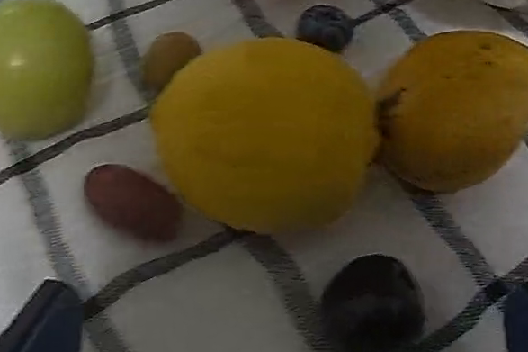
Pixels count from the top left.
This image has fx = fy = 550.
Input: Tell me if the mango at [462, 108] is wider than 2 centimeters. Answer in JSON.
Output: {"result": true}
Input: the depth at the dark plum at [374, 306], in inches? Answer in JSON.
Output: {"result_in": 5.2}
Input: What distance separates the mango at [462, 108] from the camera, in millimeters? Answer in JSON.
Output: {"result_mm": 156}
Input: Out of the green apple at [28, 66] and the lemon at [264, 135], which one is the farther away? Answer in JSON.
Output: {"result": "green apple"}
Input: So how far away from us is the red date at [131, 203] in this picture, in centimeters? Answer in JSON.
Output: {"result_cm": 15.5}
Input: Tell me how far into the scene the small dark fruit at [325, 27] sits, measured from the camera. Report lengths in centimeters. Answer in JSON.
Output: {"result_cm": 21.3}
